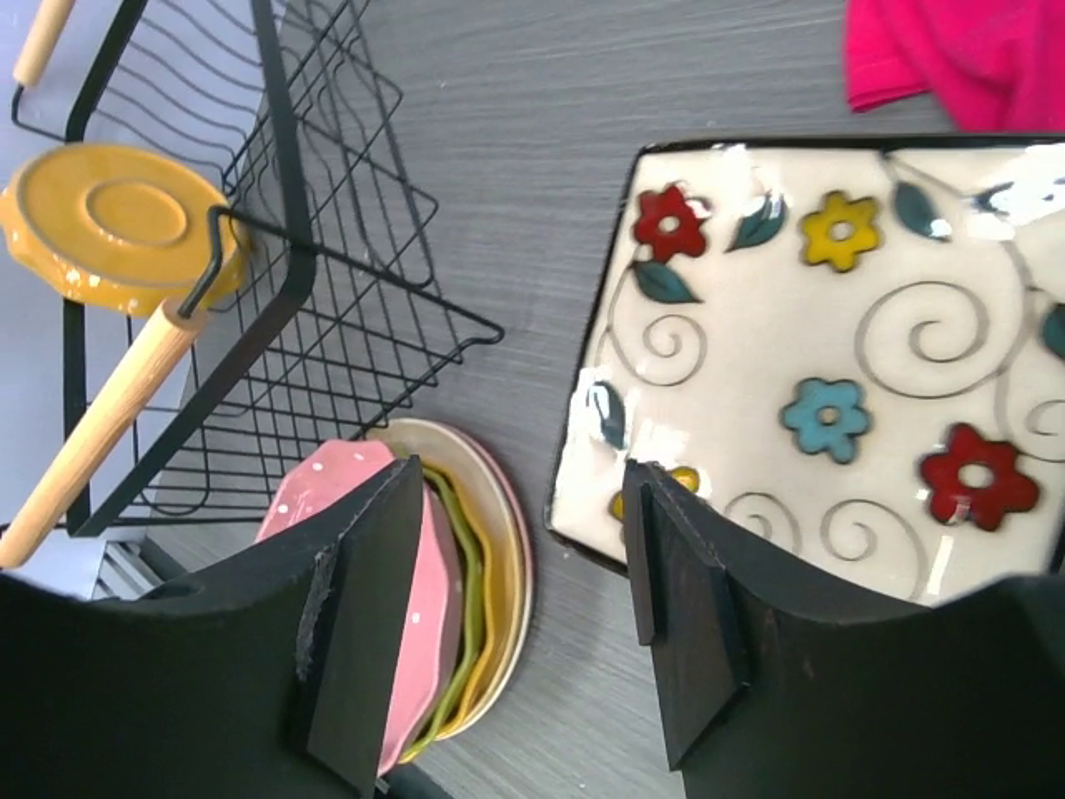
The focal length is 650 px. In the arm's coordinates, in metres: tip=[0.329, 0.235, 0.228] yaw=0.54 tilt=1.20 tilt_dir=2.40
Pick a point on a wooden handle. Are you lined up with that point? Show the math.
Wooden handle: pixel (168, 333)
Going straight down, the gripper lands at: (758, 513)
Error right in the image ≈ -0.177 m
Error up in the image ≈ 0.067 m
Image right, in the arm's axes = (cos(yaw), sin(yaw)) = (cos(0.54), sin(0.54)) = (0.858, 0.514)
Image up, in the arm's axes = (-sin(yaw), cos(yaw)) = (-0.514, 0.858)
Move = error right · image right + error up · image up = -0.177 · (0.858, 0.514) + 0.067 · (-0.514, 0.858) = (-0.186, -0.033) m
Target = tip + move = (0.329, 0.235) + (-0.186, -0.033) = (0.143, 0.202) m
Length of the move = √((-0.186)² + (-0.033)²) = 0.189 m
Lined up (within 0.02 m)? 0.189 ≥ 0.02, so no
